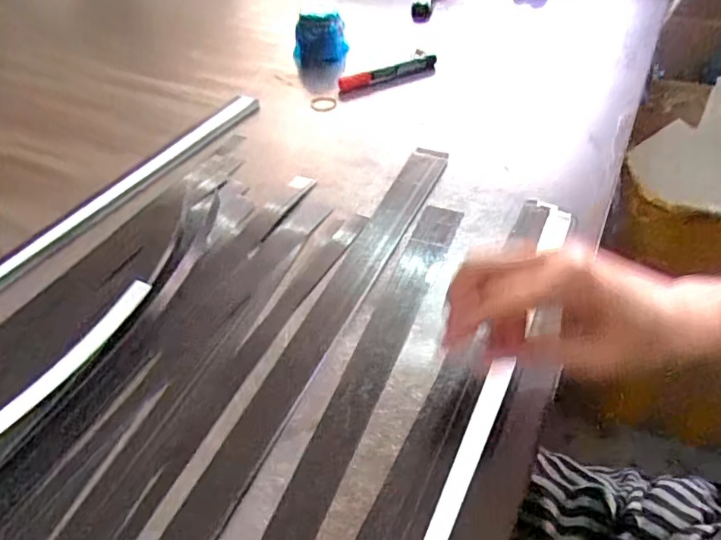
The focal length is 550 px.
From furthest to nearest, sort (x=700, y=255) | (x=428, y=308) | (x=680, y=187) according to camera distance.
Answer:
(x=680, y=187), (x=700, y=255), (x=428, y=308)

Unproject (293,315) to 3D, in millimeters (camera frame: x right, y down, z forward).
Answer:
(-48, 32, 387)

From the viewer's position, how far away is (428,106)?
75.6 centimetres

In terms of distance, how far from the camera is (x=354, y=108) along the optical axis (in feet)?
2.158

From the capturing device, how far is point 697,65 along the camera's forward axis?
117.7 cm

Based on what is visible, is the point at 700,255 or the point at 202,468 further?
the point at 700,255

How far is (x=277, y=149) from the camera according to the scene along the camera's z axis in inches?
21.76

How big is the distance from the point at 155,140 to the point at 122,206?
139mm

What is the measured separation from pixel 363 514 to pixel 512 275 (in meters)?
0.145

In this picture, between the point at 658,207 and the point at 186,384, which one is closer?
the point at 186,384

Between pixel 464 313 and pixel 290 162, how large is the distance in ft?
1.014

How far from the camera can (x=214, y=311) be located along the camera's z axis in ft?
1.266

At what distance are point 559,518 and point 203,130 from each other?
1.646 ft

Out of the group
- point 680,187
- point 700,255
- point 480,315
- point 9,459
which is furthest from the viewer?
point 680,187

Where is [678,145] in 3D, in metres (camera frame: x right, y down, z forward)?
(0.630, -0.248, 1.084)

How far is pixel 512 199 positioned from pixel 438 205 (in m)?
0.067

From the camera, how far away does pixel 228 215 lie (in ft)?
1.553

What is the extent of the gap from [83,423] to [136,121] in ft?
1.318

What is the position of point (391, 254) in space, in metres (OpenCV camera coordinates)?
(0.024, -0.012, 0.421)

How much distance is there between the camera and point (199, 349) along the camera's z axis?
365 millimetres

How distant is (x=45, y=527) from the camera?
0.284m

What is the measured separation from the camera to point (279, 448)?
30.5 centimetres
